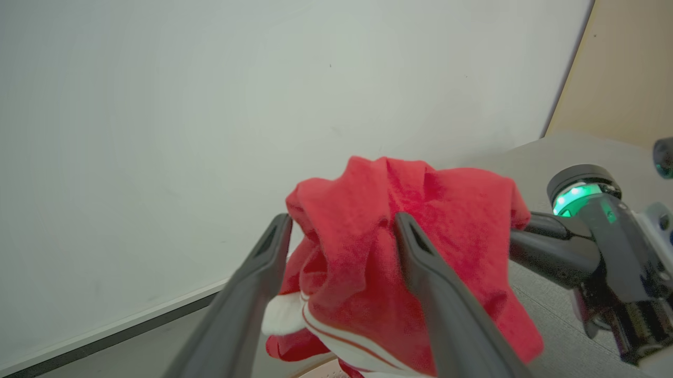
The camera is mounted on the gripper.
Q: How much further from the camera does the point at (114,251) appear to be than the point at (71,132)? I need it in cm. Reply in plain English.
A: Something like 11.9 cm.
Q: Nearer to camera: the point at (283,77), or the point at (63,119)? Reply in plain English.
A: The point at (63,119) is in front.
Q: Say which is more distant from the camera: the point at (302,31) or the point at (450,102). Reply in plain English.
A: The point at (450,102) is further away.
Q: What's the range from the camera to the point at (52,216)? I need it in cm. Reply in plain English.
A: 45.8 cm from the camera.
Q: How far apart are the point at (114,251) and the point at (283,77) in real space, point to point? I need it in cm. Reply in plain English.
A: 53.9 cm or so.
